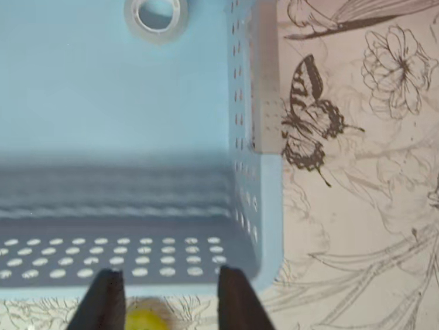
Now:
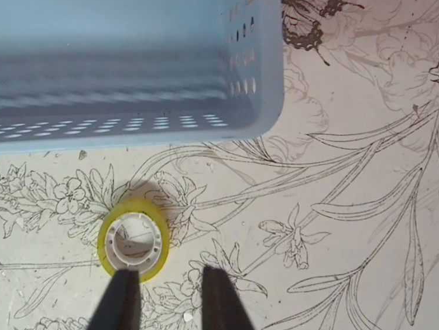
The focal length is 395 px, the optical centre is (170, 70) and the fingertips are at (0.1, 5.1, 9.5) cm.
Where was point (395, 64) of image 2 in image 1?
[394, 187]
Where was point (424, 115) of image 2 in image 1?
[423, 240]
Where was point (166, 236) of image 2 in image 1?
out of view
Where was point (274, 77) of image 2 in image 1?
[274, 229]
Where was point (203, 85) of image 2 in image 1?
[209, 203]
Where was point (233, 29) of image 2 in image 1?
[239, 160]
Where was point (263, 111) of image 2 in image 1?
[264, 266]
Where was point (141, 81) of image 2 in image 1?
[151, 197]
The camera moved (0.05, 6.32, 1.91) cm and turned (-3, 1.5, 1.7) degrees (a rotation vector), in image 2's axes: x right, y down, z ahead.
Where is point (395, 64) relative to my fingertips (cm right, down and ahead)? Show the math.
In image 1: (394, 187)
Lens distortion: small, but non-square pixels can throw off triangulation
Estimated depth ≈ 27.5 cm
Right of the camera = (x − centre x) × depth / focal length = (395 − 170) × 27.5 / 395 = 15.7 cm
Down from the camera = (y − centre y) × depth / focal length = (64 − 70) × 27.5 / 395 = -0.4 cm
Offset = (right, down, depth) − fingertips = (15.7, -0.4, 27.5) − (0.1, 5.1, 9.5) = (15.6, -5.5, 18.0) cm
Between the fingers? no
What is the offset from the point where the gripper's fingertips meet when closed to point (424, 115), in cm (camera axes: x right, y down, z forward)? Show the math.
In image 1: (423, 240)
Lens distortion: small, but non-square pixels can throw off triangulation
Estimated depth ≈ 27.2 cm
Right of the camera ≈ 17.5 cm
Down from the camera ≈ 2.9 cm
Offset = (right, down, depth) − fingertips = (17.5, 2.9, 27.2) − (0.1, 5.1, 9.5) = (17.4, -2.2, 17.7) cm
Between the fingers? no
